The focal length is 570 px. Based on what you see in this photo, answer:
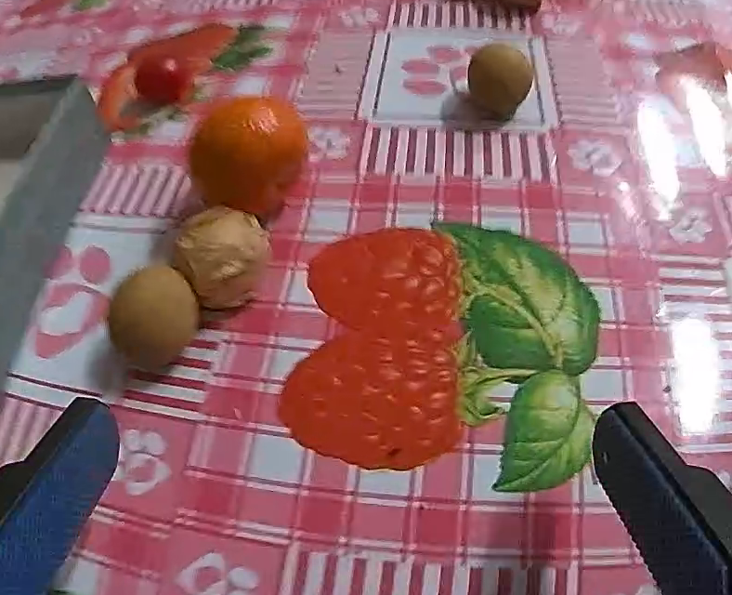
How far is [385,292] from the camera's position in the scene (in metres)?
0.17

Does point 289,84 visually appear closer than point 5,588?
No

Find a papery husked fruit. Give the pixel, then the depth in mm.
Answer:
(219, 257), 149 mm

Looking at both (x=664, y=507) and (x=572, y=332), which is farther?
(x=572, y=332)

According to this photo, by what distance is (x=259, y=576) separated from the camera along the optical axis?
0.403 feet

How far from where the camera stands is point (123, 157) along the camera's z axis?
8.19 inches

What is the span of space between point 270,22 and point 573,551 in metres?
0.25

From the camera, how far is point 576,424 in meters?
0.14

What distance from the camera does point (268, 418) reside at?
0.15 meters

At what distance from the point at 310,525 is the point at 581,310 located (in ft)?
0.31

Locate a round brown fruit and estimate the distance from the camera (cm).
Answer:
(153, 315), 14.0 cm

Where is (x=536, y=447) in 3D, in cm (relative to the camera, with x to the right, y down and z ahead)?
(4.2, 3.8, 13.6)

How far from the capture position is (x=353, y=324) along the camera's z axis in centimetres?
15.9

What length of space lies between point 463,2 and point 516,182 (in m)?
0.13

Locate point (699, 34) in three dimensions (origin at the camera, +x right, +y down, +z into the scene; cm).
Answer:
(17.1, -12.8, 23.2)

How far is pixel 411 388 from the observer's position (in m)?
0.15

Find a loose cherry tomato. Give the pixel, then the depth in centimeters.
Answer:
[161, 74], 21.5 centimeters

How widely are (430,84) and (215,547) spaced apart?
18.3cm

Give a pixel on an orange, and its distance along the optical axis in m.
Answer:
(249,154), 0.158 m

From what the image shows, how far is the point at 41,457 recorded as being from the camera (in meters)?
0.09

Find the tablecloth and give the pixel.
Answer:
(673, 162)

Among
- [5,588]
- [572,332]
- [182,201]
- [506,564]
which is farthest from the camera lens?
[182,201]
